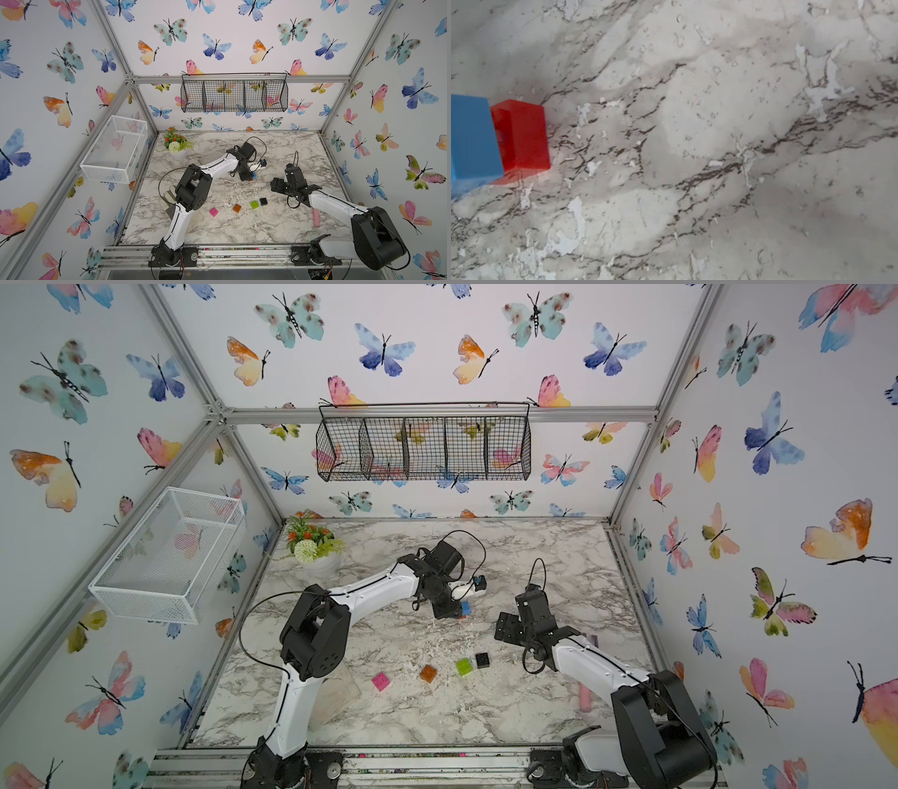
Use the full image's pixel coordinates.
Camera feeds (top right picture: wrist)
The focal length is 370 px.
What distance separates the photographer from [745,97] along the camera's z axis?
0.154m

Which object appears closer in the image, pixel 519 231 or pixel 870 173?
pixel 870 173

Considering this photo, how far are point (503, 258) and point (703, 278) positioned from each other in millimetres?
112

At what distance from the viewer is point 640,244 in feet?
0.566

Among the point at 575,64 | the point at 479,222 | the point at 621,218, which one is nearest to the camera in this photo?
the point at 621,218

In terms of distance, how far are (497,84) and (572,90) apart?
0.174 ft

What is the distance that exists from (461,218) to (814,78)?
0.655 ft

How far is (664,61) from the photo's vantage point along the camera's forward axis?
0.576 ft

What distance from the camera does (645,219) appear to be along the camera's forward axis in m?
0.172

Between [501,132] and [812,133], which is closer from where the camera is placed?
[812,133]

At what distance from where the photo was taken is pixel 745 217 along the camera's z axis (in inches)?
5.89

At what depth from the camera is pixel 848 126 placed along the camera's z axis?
0.132 metres

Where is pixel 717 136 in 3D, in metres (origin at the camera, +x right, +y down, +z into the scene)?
(0.020, -0.002, 0.159)

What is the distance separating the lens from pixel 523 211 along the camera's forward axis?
0.683ft

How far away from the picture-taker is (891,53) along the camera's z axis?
0.416 feet

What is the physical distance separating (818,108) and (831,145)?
0.015m

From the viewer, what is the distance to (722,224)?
0.506ft

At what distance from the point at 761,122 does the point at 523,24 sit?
14.7 centimetres

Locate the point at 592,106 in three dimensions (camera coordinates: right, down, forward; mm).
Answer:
(-38, -16, 193)

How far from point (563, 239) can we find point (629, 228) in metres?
0.038

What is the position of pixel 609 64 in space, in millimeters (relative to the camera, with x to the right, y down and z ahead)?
(-29, -34, 191)

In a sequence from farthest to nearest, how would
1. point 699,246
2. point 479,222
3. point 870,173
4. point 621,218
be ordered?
1. point 479,222
2. point 621,218
3. point 699,246
4. point 870,173

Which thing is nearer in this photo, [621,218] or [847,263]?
[847,263]
